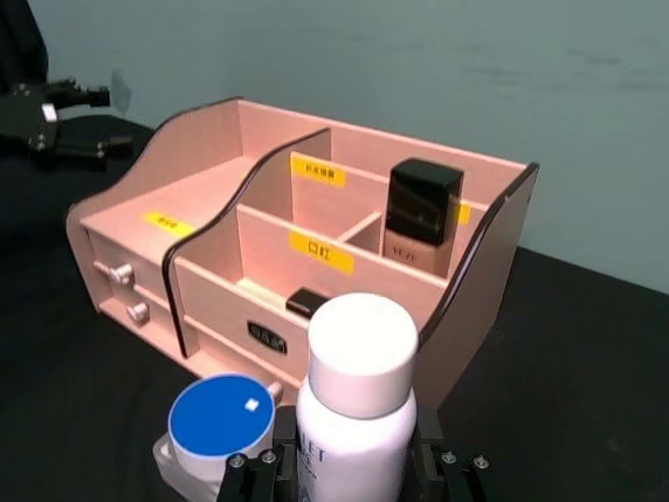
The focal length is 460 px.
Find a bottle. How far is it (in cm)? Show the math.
Position in the image: (356, 407)
Opposite edges: (296, 407), (415, 409)
Apparent size = √((415 - 296)² + (409 - 407)²) = 119 px
Physical size ≈ 3.8 cm
Distance from the camera = focal length × physical size / apparent size = 460 × 3.8 / 119 = 14.7 cm
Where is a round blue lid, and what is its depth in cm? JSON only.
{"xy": [221, 415], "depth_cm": 23.4}
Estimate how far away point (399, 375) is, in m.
0.13
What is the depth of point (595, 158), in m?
0.42
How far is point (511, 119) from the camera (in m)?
0.45
